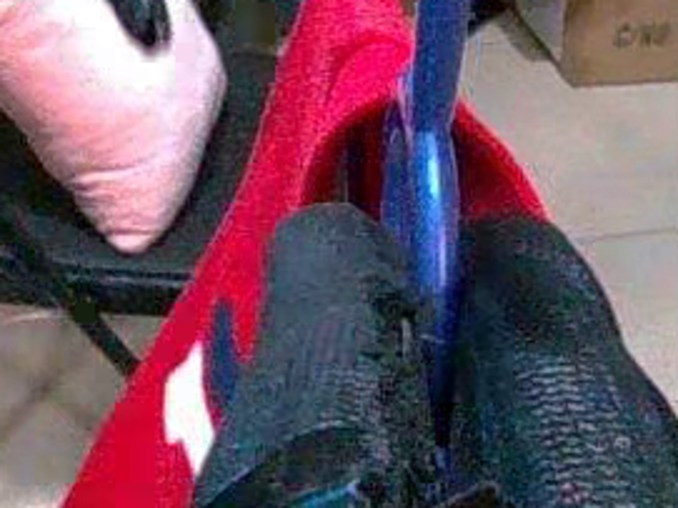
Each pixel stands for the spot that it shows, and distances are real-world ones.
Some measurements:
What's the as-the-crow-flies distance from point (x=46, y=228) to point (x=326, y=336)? 829 millimeters.
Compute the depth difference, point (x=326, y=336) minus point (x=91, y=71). -728 millimeters.
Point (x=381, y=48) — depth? 130 millimeters.
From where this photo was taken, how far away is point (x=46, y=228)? 860 millimeters.
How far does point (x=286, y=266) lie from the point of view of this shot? 79 millimeters.
